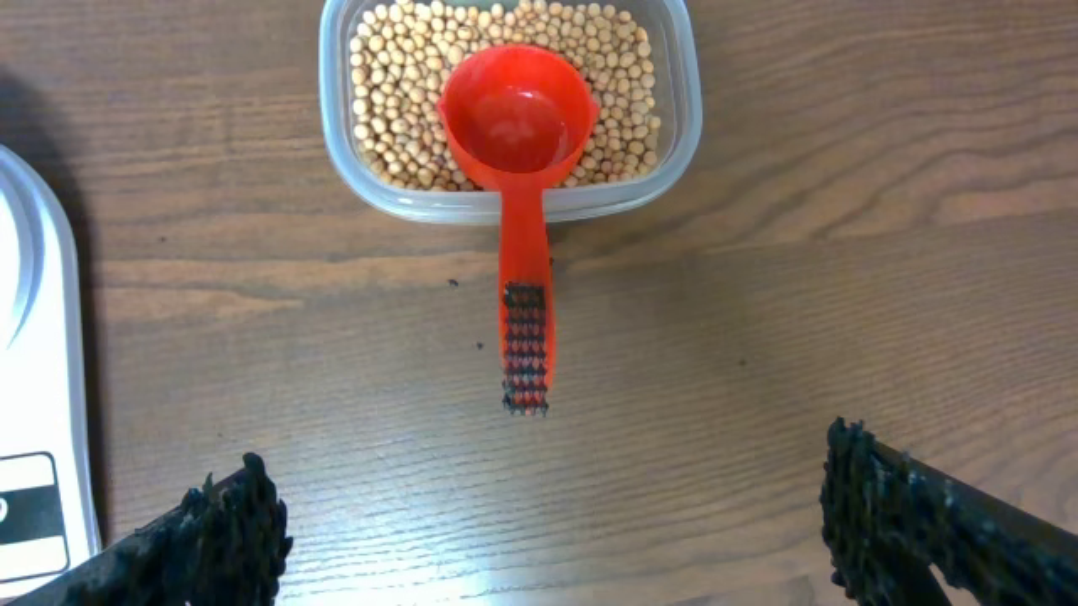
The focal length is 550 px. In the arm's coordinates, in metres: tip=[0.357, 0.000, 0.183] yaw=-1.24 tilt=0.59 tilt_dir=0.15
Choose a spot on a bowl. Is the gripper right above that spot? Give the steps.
Bowl: at (581, 202)
Where the gripper would land: (491, 423)
Gap right in the image ~ 0.033 m
Gap up in the image ~ 0.094 m
Image right, in the arm's axes = (cos(yaw), sin(yaw)) = (cos(-1.24), sin(-1.24)) = (0.325, -0.946)
Image up, in the arm's axes = (-sin(yaw), cos(yaw)) = (0.946, 0.325)
Move = gap right * image right + gap up * image up = 0.033 * (0.325, -0.946) + 0.094 * (0.946, 0.325) = (0.100, -0.001) m
New position = tip + move = (0.357, 0.000) + (0.100, -0.001) = (0.457, -0.001) m
Length of the move = sqrt(0.100**2 + (-0.001)**2) = 0.100 m
Lined up (within 0.02 m)? 0.100 >= 0.02, so no
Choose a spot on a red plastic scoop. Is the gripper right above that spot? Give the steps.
Red plastic scoop: at (517, 108)
Where the gripper would land: (491, 423)
Gap right in the image ~ 0.007 m
Gap up in the image ~ 0.140 m
Image right, in the arm's axes = (cos(yaw), sin(yaw)) = (cos(-1.24), sin(-1.24)) = (0.325, -0.946)
Image up, in the arm's axes = (-sin(yaw), cos(yaw)) = (0.946, 0.325)
Move = gap right * image right + gap up * image up = 0.007 * (0.325, -0.946) + 0.140 * (0.946, 0.325) = (0.135, 0.039) m
New position = tip + move = (0.357, 0.000) + (0.135, 0.039) = (0.492, 0.039) m
Length of the move = sqrt(0.135**2 + 0.039**2) = 0.141 m
Lined up (within 0.02 m)? 0.141 >= 0.02, so no
